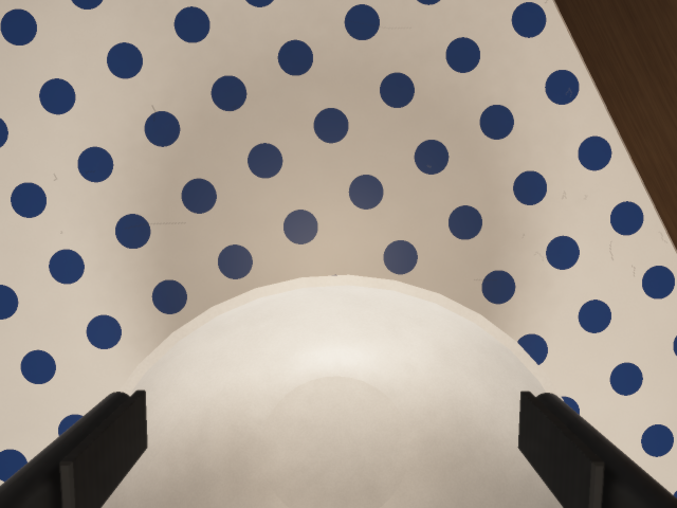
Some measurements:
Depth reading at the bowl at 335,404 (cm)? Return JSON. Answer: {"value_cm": 19.4}
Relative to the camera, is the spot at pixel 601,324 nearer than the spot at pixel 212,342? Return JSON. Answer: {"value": false}
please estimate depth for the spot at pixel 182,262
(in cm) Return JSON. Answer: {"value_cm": 19.3}
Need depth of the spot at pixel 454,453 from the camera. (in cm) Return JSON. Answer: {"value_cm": 18.9}
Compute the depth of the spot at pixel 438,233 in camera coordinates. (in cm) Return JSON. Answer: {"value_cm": 19.6}
